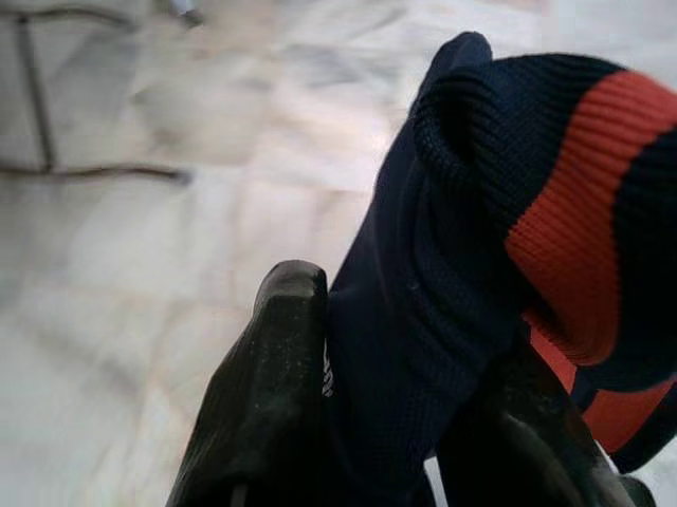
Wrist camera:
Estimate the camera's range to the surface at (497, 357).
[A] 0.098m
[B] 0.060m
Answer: B
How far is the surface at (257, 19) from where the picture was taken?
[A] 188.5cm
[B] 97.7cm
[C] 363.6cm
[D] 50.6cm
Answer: B
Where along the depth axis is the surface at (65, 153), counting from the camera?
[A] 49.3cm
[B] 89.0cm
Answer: B
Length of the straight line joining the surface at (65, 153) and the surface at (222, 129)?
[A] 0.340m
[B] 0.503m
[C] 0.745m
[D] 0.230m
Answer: A
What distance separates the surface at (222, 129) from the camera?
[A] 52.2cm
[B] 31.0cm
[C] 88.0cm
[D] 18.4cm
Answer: C
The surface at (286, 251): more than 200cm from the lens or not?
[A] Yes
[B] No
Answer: B
